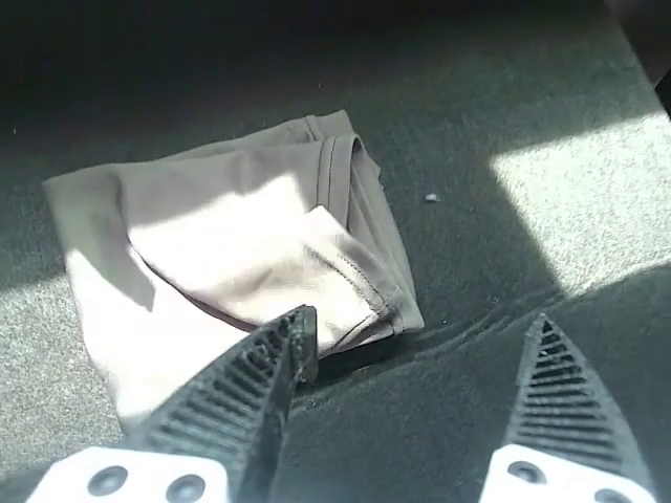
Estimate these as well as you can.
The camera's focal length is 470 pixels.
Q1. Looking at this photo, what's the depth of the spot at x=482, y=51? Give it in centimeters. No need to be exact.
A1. 35

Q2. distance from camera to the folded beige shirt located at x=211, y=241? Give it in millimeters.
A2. 269

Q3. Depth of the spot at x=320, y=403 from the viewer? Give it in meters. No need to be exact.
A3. 0.27

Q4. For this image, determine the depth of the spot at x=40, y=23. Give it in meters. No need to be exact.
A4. 0.30

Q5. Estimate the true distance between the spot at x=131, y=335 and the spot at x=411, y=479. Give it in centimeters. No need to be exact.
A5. 18

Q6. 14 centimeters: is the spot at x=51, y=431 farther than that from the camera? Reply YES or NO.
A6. YES

